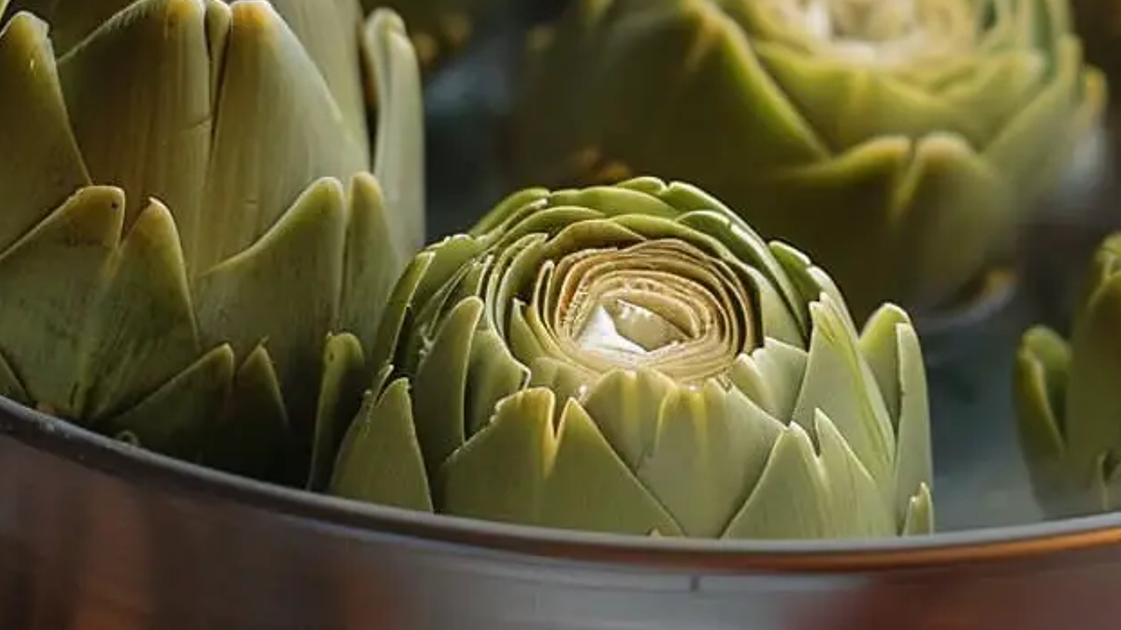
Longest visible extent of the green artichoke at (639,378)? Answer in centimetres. 8.7
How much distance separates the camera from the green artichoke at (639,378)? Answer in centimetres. 53.1
